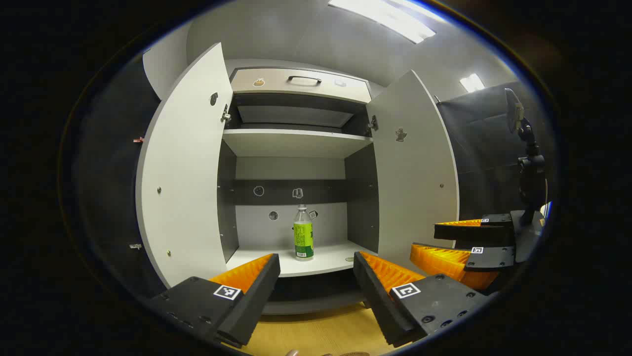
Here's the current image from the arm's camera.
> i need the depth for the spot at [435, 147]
264 mm
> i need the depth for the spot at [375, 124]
477 mm
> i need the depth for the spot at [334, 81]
495 mm
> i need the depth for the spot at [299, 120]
688 mm
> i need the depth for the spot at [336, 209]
721 mm
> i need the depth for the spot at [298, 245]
493 mm
